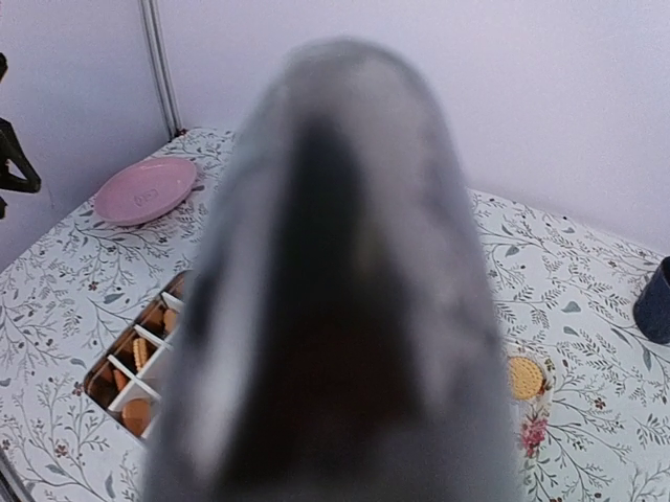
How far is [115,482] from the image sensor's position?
0.790 ft

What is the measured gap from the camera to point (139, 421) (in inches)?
10.23

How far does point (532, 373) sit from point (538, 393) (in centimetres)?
2.3

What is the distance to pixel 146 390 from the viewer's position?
269 millimetres

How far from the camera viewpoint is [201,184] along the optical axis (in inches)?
23.35

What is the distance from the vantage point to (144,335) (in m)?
0.31

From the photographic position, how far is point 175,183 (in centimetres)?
58.6

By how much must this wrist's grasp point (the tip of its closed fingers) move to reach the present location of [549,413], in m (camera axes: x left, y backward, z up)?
(-0.201, -0.181, -0.105)

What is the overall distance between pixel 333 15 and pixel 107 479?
2.248 feet

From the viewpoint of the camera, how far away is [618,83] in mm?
361

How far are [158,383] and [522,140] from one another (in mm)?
583

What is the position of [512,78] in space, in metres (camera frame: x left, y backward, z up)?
(-0.259, -0.442, 0.251)

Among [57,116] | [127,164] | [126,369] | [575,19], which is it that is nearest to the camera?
[126,369]

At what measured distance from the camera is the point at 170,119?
0.78m

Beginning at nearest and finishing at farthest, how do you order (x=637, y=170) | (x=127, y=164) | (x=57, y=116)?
(x=637, y=170) < (x=57, y=116) < (x=127, y=164)

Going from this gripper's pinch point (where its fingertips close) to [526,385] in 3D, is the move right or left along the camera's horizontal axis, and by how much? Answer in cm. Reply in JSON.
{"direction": "right", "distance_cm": 18.6}

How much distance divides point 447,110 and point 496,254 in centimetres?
24.2

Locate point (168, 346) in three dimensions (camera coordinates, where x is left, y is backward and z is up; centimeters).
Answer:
(15.9, -30.3, -9.3)

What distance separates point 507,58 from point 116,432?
2.212 feet

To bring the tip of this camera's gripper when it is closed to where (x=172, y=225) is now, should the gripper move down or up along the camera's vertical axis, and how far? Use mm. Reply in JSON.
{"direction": "up", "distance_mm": 89}

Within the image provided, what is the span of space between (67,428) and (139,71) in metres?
0.73

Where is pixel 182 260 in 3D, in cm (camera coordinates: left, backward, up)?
(21.0, -45.7, -1.7)

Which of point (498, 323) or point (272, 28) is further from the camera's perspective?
point (272, 28)

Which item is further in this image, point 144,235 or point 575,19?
point 144,235

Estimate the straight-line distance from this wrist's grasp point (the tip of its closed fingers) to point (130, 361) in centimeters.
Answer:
29.6

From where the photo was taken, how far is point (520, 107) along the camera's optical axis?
0.46 metres

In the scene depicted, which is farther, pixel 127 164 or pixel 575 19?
pixel 127 164
